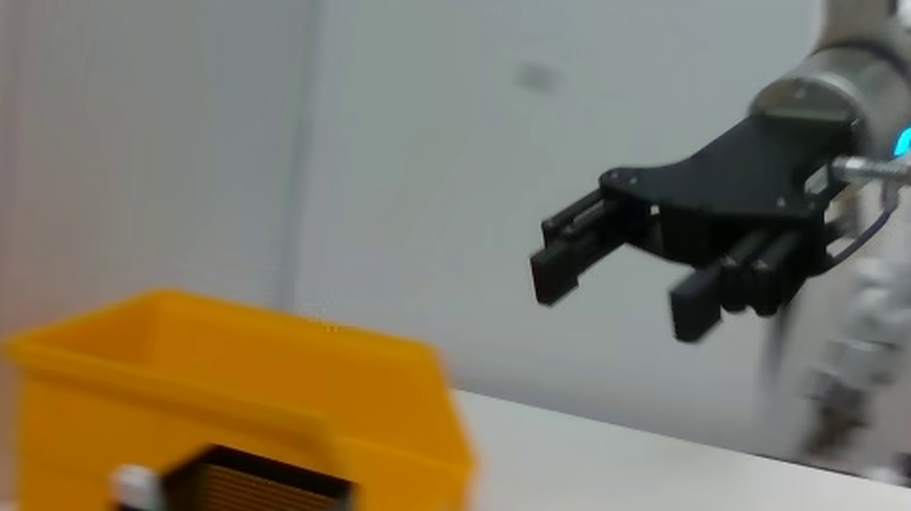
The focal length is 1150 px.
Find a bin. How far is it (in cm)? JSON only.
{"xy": [246, 398], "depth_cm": 52.4}
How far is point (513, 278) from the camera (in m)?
0.955
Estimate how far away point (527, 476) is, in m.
0.775
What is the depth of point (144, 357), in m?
0.683
